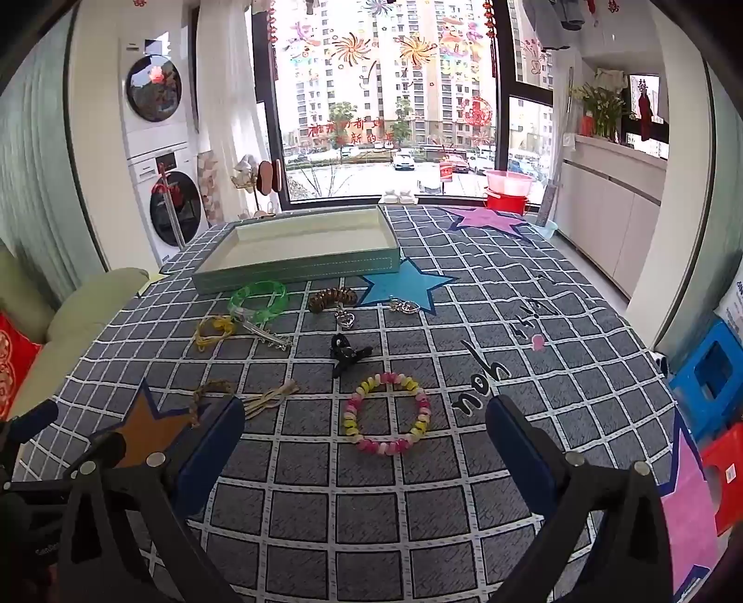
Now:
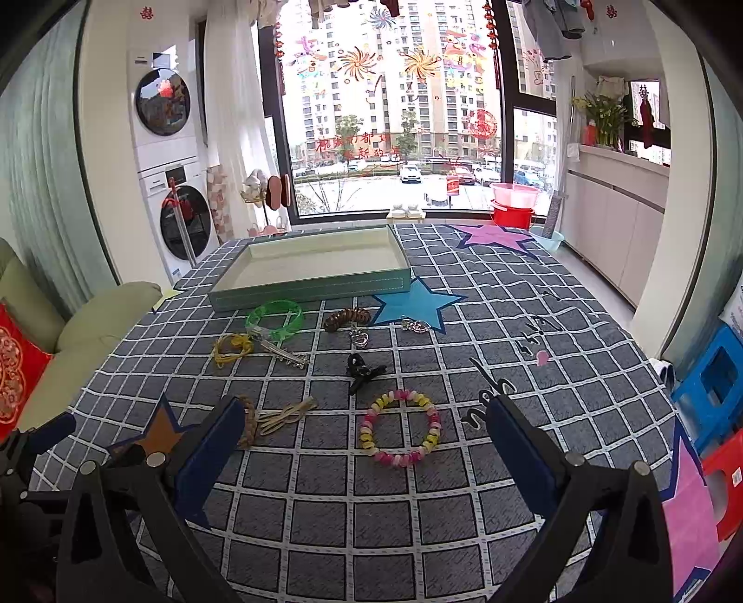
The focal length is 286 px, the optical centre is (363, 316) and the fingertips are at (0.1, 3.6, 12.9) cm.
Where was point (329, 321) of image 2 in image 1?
[313, 301]
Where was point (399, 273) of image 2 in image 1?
[387, 253]
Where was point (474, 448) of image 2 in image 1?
[466, 436]
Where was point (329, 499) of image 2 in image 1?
[310, 490]
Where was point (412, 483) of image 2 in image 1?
[399, 473]
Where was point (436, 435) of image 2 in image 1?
[425, 422]
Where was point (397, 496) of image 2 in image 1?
[383, 488]
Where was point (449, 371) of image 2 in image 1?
[440, 354]
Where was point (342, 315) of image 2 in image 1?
[326, 294]
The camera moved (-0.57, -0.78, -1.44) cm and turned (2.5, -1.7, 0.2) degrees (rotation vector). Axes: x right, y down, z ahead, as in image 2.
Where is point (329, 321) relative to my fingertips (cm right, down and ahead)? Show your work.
Same point in image 1: (313, 301)
Lens distortion: small
With the camera's turn undone = (313, 301) rotated by (-2.5, 1.7, -0.2) degrees = (322, 314)
Shift in x = 322 − 329 = -7 px, too small to triangulate
Estimated depth ≈ 32.2 cm
Right of the camera ≈ -4.0 cm
Down from the camera ≈ 0.5 cm
Offset = (right, down, depth) − fingertips = (-4.0, 0.5, 32.2) − (0.1, 3.6, 12.9) = (-4.1, -3.1, 19.3) cm
Would closing now pinch that exact spot? no
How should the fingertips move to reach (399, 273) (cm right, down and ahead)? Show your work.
Same point in image 1: (387, 253)
Lens distortion: small
With the camera's turn undone = (387, 253) rotated by (-2.5, 1.7, -0.2) degrees = (395, 266)
Shift in y = 266 − 273 = -7 px, too small to triangulate
Estimated depth ≈ 36.9 cm
Right of the camera = (x − centre x) × depth / focal length = (399 − 363) × 36.9 / 286 = 4.6 cm
Down from the camera = (y − centre y) × depth / focal length = (273 − 316) × 36.9 / 286 = -5.5 cm
Offset = (right, down, depth) − fingertips = (4.6, -5.5, 36.9) − (0.1, 3.6, 12.9) = (4.5, -9.1, 24.0) cm
Would closing now pinch that exact spot? no
